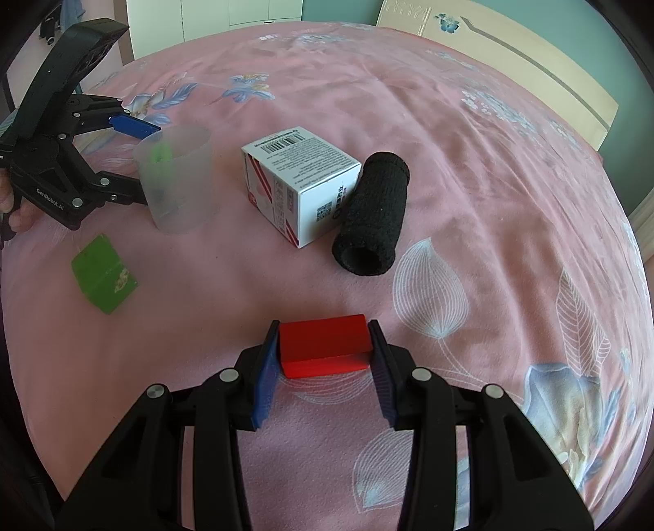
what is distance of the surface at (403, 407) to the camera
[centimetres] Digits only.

6.3

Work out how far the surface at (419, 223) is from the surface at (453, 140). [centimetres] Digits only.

15.6

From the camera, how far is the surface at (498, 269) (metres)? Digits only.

0.147

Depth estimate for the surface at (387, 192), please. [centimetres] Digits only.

12.7

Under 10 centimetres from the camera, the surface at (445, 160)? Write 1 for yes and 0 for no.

0

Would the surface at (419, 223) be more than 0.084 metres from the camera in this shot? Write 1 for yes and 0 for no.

1

